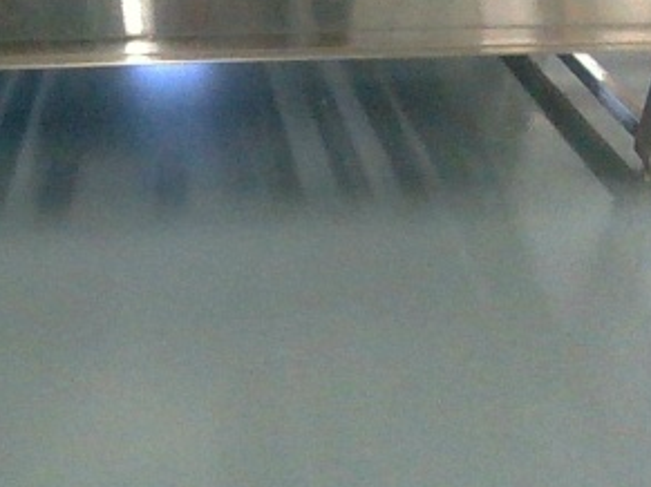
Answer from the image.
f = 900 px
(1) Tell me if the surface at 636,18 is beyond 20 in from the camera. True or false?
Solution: True
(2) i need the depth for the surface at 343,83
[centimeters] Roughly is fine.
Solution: About 161 cm
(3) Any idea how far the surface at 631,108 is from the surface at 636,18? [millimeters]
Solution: About 438 mm
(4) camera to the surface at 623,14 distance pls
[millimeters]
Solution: About 1065 mm
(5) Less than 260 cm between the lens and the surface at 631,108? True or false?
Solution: True
